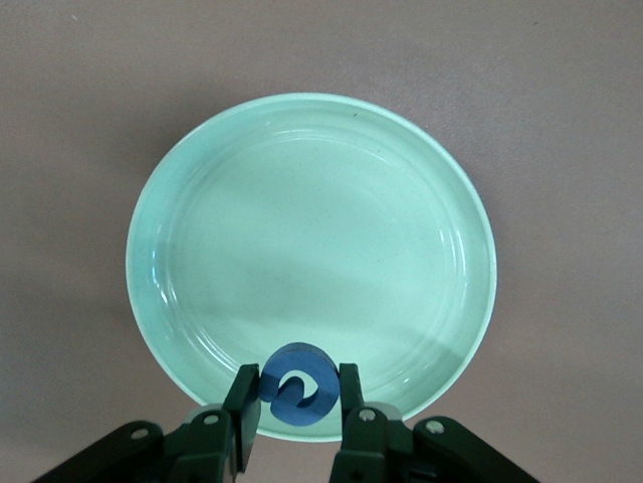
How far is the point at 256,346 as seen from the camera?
0.790ft

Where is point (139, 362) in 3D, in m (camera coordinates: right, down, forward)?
(-0.121, 0.078, 0.253)

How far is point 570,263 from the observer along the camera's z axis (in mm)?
224

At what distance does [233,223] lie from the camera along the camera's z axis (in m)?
0.222

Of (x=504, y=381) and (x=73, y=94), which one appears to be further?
(x=504, y=381)

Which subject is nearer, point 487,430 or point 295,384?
point 295,384

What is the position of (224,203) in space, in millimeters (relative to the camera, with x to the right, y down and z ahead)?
(-56, -22, 219)

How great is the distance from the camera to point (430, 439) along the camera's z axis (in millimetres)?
103

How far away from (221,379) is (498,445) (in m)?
0.188

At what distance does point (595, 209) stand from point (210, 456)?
22.8cm

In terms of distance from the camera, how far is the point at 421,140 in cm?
18.8

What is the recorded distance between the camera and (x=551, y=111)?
0.204 meters

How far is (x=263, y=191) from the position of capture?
216mm

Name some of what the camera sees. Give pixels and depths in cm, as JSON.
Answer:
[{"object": "plate", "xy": [311, 252], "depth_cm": 22.4}, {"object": "dark blue rounded letter", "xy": [296, 386], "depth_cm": 15.0}]

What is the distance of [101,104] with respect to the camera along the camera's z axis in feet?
0.692

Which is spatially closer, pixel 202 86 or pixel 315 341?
pixel 202 86

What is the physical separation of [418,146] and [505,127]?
0.176 ft

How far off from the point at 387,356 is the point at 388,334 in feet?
0.048
